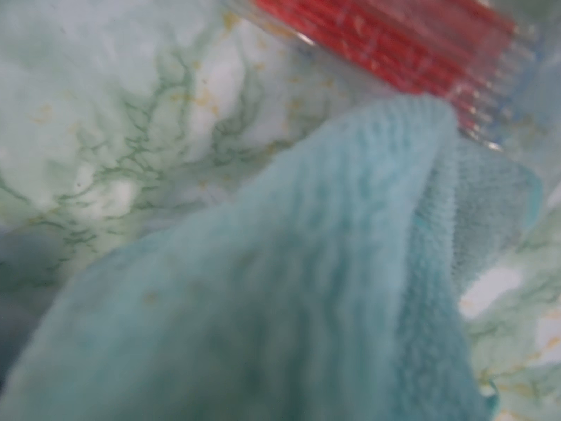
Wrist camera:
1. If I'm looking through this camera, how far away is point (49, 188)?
Approx. 94 mm.
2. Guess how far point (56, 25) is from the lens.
Approx. 85 mm.
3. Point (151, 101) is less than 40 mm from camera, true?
Nope.
